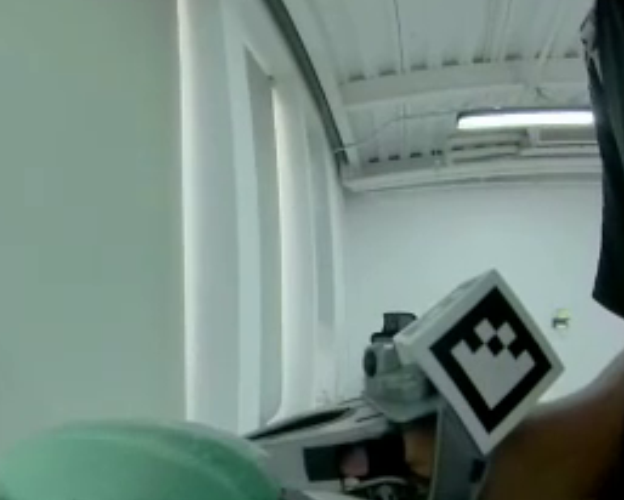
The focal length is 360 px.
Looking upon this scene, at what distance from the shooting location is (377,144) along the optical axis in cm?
397.5

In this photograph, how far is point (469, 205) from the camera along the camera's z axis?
13.830 ft

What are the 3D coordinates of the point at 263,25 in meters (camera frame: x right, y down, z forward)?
(-0.160, -1.127, 1.801)

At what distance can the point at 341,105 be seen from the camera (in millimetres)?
2920

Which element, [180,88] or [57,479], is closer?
[57,479]

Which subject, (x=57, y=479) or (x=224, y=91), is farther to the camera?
(x=224, y=91)

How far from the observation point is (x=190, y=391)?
1.032 metres

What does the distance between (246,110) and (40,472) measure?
1400mm

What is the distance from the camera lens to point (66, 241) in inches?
24.44

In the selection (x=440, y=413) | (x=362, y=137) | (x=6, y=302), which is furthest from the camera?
(x=362, y=137)

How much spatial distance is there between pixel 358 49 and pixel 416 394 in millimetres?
2758

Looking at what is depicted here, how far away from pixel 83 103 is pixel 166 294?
55.3cm

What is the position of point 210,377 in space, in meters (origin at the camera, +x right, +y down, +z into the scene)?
(-0.287, 0.383, 1.038)

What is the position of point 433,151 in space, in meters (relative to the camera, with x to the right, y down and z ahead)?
(1.308, -1.034, 4.220)

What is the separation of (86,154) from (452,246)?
156.26 inches

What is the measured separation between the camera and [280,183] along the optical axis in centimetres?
215.9

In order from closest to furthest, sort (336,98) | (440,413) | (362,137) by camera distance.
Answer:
(440,413), (336,98), (362,137)

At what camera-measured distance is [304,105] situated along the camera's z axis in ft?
8.761

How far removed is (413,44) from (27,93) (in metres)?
2.567

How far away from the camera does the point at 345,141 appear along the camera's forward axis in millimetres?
3540

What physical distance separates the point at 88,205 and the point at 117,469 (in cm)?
78.1

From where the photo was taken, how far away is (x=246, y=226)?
118.6 cm

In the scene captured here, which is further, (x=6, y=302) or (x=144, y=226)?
(x=144, y=226)
